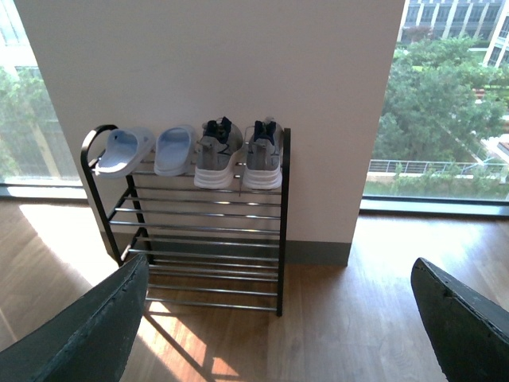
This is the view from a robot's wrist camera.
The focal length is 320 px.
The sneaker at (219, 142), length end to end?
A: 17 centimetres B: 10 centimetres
A

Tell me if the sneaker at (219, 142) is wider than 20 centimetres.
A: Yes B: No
B

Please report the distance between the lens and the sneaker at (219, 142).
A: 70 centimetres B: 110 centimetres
A

